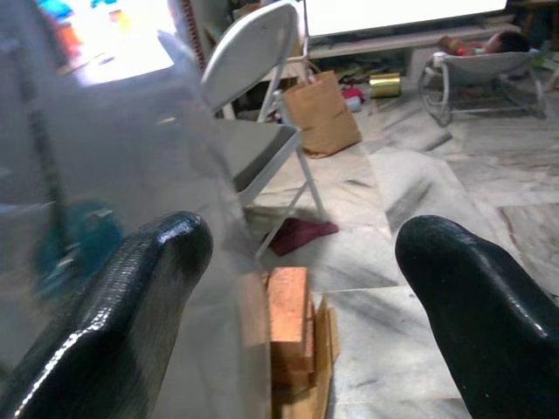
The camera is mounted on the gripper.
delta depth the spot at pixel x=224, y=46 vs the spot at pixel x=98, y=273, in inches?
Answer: 22.8 inches.
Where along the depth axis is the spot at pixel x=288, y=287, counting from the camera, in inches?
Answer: 31.7 inches.
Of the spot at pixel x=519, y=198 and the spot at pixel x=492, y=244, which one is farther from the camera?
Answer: The spot at pixel x=519, y=198.
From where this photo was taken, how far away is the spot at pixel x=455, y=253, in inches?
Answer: 3.0 inches.
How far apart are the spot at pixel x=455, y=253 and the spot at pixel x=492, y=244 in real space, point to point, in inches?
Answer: 0.3 inches.
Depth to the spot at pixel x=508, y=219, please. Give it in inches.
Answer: 43.4 inches.
